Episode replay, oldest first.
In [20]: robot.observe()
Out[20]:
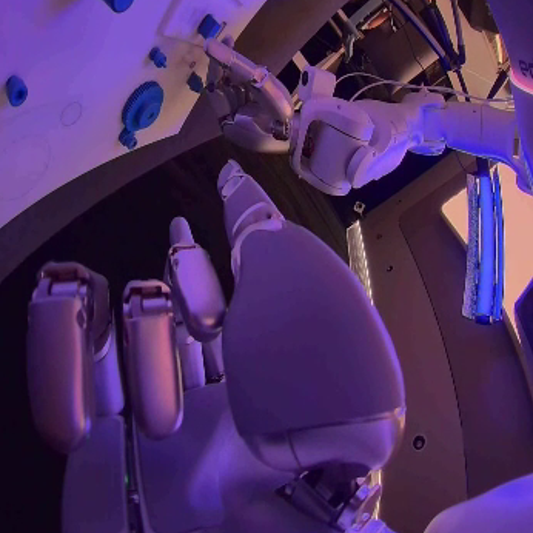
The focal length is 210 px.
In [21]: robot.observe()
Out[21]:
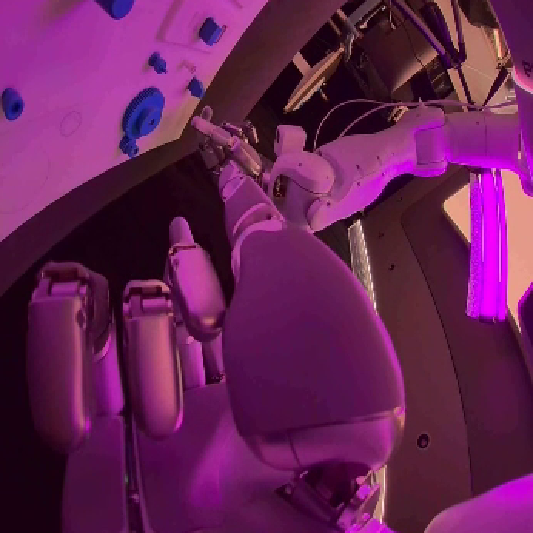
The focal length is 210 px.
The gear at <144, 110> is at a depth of 0.19 m.
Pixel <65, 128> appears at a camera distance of 0.11 m.
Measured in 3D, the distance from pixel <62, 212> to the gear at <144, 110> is 0.16 m.
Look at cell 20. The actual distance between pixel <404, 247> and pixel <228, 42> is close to 2.47 m.
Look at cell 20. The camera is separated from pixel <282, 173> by 1.83 m.
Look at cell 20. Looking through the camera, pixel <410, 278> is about 1.82 m away.
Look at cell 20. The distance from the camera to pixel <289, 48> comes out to 0.47 m.
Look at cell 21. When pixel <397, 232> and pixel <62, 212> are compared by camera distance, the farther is pixel <397, 232>.
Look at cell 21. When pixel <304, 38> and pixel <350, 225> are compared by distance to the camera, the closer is pixel <304, 38>.
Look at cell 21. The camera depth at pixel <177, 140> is 0.39 m.
